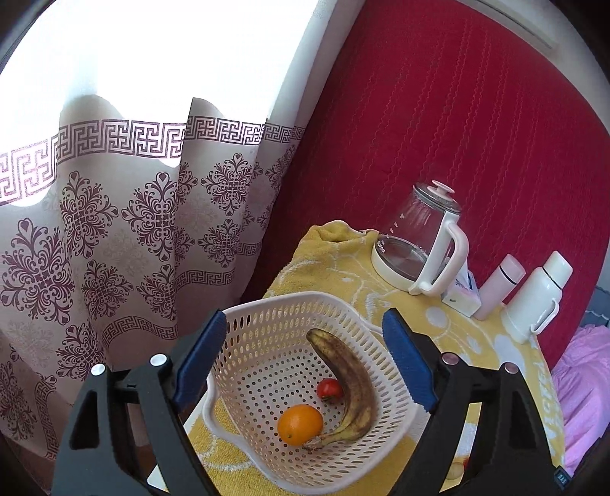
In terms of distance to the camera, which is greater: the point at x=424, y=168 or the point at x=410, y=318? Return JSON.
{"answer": "point at x=424, y=168"}
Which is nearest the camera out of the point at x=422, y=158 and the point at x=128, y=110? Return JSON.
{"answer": "point at x=128, y=110"}
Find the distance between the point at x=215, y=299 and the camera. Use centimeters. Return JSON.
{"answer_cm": 67.6}
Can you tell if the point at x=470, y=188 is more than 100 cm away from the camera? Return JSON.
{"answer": false}
